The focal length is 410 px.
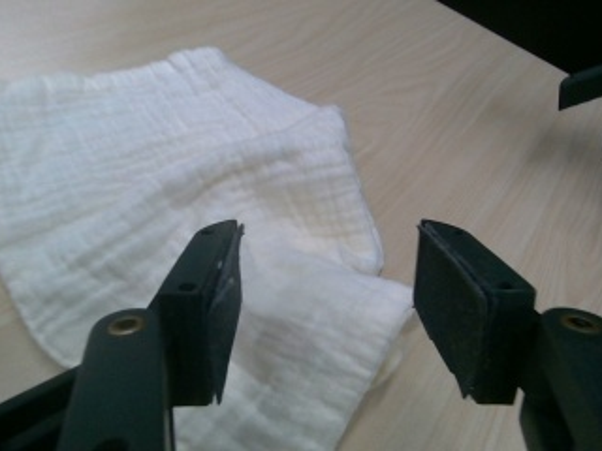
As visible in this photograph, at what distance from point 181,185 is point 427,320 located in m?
0.167

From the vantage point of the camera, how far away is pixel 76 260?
0.600 feet

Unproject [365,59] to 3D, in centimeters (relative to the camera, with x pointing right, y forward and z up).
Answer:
(5.9, 37.1, 15.1)

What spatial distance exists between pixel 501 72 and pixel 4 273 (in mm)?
457

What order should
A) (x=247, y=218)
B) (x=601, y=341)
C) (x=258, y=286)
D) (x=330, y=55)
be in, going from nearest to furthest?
(x=601, y=341)
(x=258, y=286)
(x=247, y=218)
(x=330, y=55)

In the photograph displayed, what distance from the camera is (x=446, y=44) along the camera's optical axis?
17.11 inches

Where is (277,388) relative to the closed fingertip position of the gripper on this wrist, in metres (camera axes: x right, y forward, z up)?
(-0.016, 0.058, -0.061)

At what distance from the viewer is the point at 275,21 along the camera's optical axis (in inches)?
14.63

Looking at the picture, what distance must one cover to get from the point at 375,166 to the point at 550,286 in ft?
0.425

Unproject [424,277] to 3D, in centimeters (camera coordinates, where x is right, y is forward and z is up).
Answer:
(2.9, 9.9, -1.2)

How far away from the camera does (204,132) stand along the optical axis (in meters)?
0.257

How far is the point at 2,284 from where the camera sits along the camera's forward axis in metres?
0.168

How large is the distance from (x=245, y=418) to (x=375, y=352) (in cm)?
6.2

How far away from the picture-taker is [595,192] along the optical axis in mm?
327

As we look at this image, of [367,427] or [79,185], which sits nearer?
[367,427]

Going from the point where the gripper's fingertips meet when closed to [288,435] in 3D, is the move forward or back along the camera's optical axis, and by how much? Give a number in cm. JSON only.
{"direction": "forward", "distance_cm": 4.8}

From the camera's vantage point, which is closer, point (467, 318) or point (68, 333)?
point (467, 318)

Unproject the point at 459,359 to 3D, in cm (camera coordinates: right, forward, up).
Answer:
(3.1, 8.1, -2.7)

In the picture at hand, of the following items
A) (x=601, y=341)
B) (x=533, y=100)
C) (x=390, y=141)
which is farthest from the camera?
(x=533, y=100)

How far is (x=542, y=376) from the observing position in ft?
0.220

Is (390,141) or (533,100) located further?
(533,100)

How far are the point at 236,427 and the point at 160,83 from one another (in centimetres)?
22.3

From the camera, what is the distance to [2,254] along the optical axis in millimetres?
176

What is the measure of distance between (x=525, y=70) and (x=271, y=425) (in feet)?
1.484

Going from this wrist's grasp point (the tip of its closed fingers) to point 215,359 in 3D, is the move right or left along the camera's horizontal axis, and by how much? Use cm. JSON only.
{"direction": "left", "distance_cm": 2.2}

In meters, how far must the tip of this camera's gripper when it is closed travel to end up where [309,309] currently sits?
0.085

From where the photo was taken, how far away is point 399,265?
0.228m
